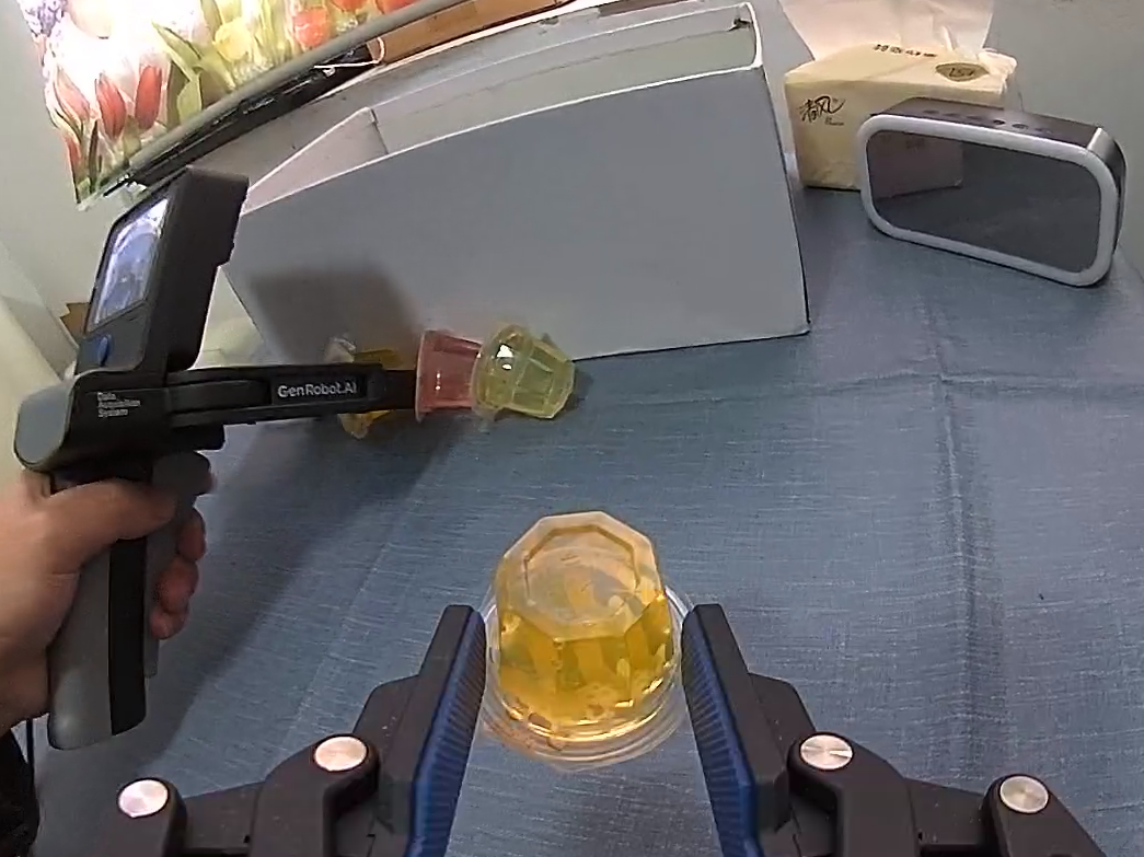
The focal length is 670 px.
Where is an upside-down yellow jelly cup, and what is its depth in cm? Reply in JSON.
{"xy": [585, 644], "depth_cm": 10.8}
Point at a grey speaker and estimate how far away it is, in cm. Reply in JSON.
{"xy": [995, 200], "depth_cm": 25.6}
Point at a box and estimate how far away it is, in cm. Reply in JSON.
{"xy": [546, 211], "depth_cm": 26.4}
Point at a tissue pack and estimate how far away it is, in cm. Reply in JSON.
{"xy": [830, 119], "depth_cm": 34.2}
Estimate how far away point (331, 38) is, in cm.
54.1
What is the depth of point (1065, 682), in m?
0.139
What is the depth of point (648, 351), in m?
0.304
